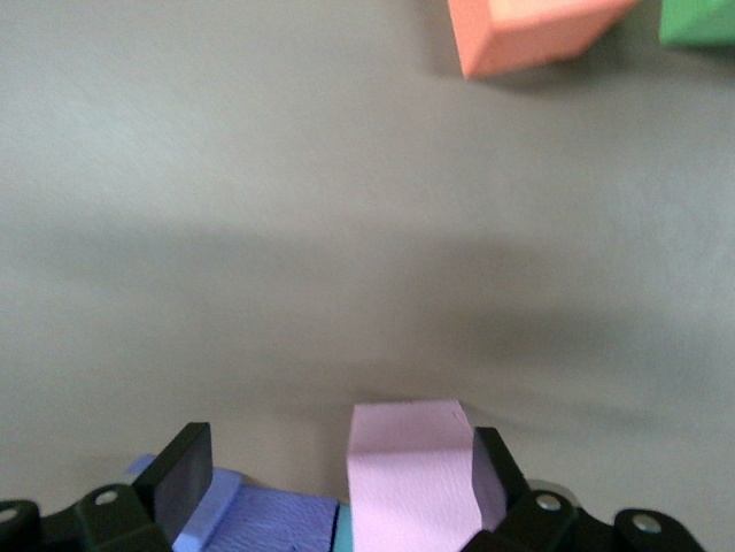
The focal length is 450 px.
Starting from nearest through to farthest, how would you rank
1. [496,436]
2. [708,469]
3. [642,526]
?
[642,526] < [496,436] < [708,469]

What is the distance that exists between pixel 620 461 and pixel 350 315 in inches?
7.03

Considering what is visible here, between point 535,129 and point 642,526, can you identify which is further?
point 535,129

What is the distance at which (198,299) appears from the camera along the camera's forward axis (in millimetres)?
254

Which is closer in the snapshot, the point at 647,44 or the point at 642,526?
the point at 642,526

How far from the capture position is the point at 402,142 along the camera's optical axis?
243 millimetres

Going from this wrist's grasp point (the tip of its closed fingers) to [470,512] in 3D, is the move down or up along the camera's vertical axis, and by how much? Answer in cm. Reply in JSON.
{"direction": "down", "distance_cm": 2.8}

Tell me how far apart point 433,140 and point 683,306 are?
168mm

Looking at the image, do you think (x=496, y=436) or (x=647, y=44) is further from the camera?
(x=647, y=44)

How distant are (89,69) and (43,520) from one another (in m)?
0.236

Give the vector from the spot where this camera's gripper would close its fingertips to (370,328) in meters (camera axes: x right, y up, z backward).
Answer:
(0.010, 0.035, -0.089)

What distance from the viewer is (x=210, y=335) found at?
256 millimetres

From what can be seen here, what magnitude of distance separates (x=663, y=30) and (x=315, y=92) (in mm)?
186

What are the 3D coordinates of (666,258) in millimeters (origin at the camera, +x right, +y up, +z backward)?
(164, 13, -245)

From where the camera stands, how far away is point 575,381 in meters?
0.253

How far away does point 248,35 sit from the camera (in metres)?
0.239

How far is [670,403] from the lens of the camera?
25.3 centimetres

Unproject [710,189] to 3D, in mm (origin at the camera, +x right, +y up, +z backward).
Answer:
(185, 50, -240)

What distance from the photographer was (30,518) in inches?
3.83

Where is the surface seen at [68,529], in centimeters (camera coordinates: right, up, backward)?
(-6.9, -5.6, -10.0)

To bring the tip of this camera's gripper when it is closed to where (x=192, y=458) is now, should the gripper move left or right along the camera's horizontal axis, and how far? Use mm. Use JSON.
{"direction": "left", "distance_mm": 44}

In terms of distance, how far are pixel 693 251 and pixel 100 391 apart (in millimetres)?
349

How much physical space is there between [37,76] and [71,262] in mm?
104

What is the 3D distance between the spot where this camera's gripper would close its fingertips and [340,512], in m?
0.118

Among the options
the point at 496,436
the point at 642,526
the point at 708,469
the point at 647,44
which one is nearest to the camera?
the point at 642,526

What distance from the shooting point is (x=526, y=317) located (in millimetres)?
250

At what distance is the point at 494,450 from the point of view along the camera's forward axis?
0.133 meters
